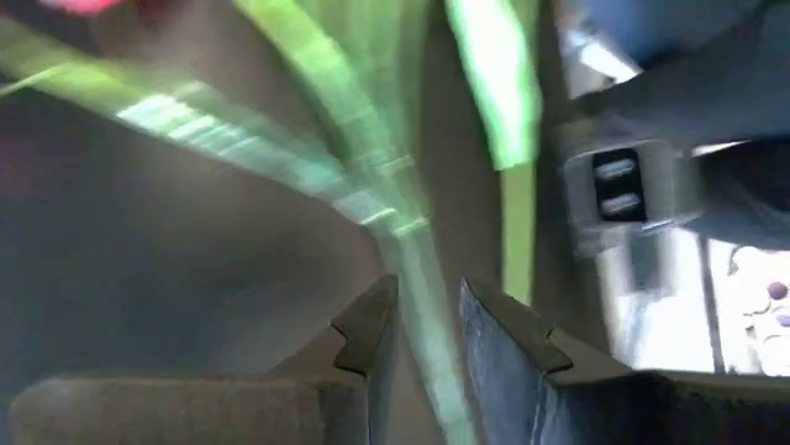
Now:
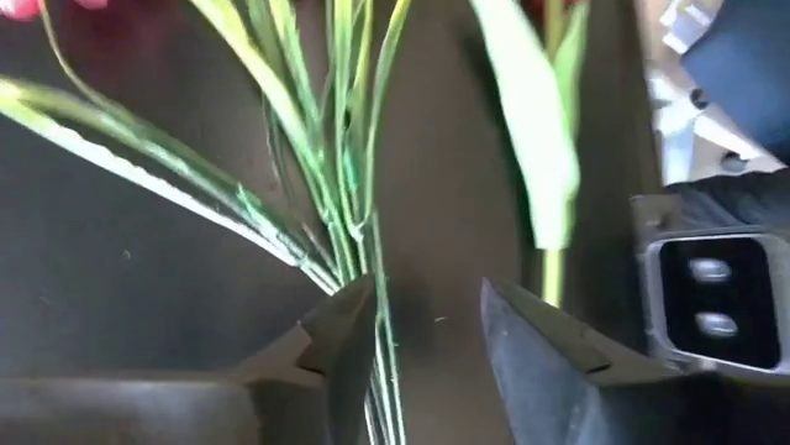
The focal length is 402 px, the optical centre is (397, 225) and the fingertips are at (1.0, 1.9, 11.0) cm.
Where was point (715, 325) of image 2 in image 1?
[613, 207]
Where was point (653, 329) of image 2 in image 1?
[575, 217]
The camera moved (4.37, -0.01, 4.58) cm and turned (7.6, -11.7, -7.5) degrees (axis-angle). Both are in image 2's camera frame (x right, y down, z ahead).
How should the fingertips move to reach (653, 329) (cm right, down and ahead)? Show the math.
Match in image 1: (575, 217)
Lens distortion: small
Corrected for the turn = (575, 217) rotated by (-7.6, 11.7, 7.5) degrees = (683, 305)
Disparity in x = 683 − 653 = 30 px
Pixels from centre = 683 − 397 = 286 px
Depth = (focal length × move right − pixels from centre × move ahead) ÷ disparity = (402 × 4.37 − 286 × 4.58) ÷ 30 = (1756.74 − 1309.88) ÷ 30 = 446.86 ÷ 30 = 14.9 cm
Right of the camera = (x − centre x) × depth ÷ focal length = (653 − 397) × 14.9 ÷ 402 = 9.5 cm
Down from the camera = (y − centre y) × depth ÷ focal length = (329 − 225) × 14.9 ÷ 402 = 3.9 cm
Offset = (right, down, depth) − fingertips = (9.5, 3.9, 14.9) − (1.0, 1.9, 11.0) = (8.5, 2.0, 3.9) cm
Between the fingers? no
